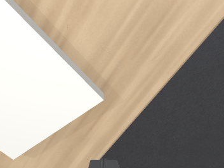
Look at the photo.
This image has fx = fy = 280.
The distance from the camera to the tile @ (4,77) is 147 millimetres.
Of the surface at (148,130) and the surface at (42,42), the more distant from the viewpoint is the surface at (148,130).
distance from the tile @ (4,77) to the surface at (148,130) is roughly 1028 millimetres
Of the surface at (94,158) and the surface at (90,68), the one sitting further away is the surface at (94,158).
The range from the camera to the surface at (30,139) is 171 millimetres.
